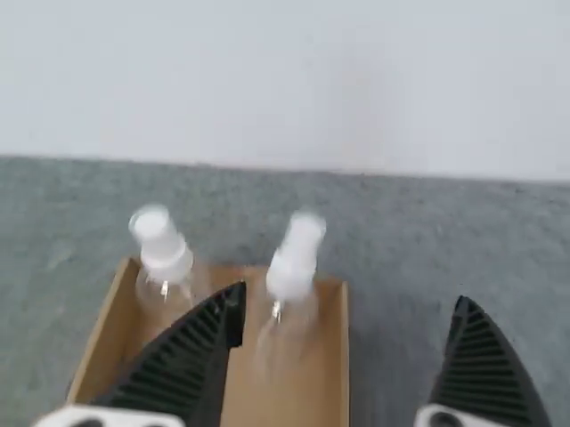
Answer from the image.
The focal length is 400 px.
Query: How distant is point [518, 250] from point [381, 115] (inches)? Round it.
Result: Roughly 8 inches in a straight line.
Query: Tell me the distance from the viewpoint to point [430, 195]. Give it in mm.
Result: About 494 millimetres.
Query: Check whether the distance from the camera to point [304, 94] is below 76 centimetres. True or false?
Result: True
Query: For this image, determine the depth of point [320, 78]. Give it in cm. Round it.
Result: It's 42 centimetres away.
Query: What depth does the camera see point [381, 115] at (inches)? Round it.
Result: I'd estimate 18 inches.
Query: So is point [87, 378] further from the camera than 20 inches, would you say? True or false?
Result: False
